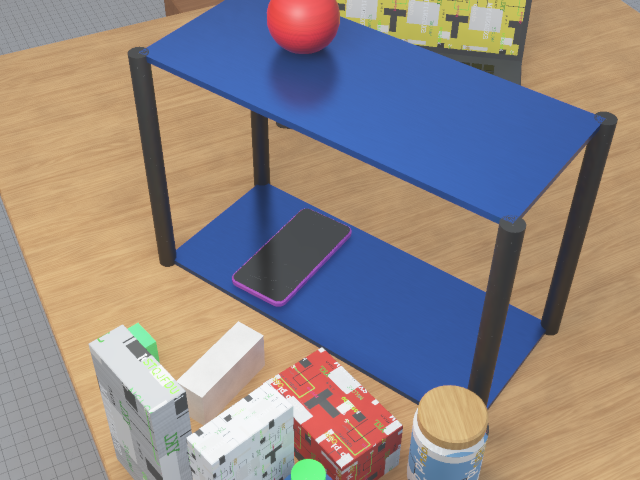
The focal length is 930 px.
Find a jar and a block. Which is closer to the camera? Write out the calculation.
Jar: pixel (448, 435), depth ≈ 83.8 cm
Block: pixel (223, 372), depth ≈ 96.2 cm
Depths: 83.8 < 96.2
Answer: jar
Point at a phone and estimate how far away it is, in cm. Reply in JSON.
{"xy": [291, 257], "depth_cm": 113.7}
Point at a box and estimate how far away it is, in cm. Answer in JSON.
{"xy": [142, 408], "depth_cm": 77.9}
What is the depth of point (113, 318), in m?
1.082
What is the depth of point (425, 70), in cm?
92.9
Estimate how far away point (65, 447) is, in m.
1.700
